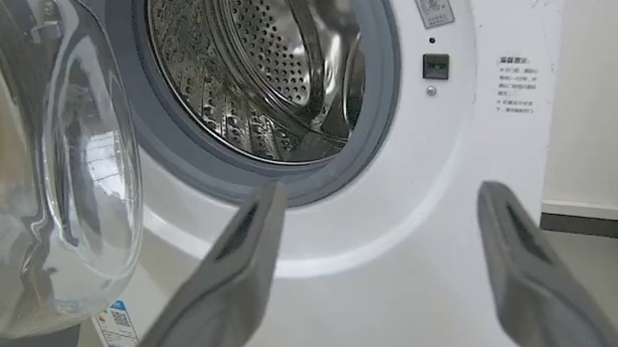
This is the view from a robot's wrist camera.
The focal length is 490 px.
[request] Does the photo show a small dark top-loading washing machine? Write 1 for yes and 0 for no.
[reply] 0
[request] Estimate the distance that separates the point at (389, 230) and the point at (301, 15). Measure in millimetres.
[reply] 481 mm
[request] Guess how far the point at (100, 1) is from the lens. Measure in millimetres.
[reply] 514 mm
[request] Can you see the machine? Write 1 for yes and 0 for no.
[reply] 1
